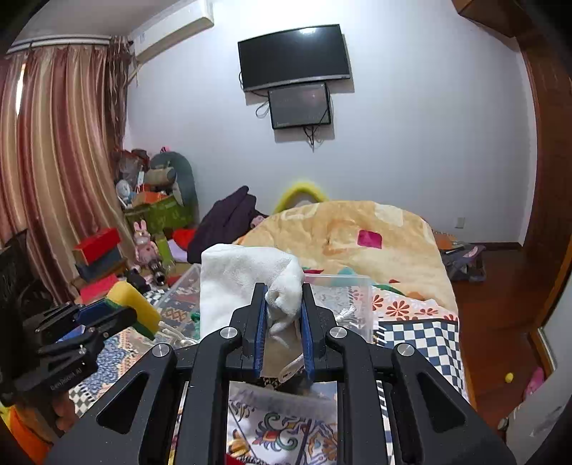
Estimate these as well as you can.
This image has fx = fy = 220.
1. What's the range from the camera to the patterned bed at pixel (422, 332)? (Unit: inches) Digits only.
9.0
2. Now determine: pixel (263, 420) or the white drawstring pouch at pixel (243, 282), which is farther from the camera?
pixel (263, 420)
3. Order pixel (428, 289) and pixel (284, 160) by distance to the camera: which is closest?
pixel (428, 289)
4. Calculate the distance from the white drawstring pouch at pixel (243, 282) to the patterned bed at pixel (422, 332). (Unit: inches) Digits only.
9.9
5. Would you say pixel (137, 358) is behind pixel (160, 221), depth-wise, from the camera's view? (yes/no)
No.
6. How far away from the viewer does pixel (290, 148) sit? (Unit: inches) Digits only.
58.0
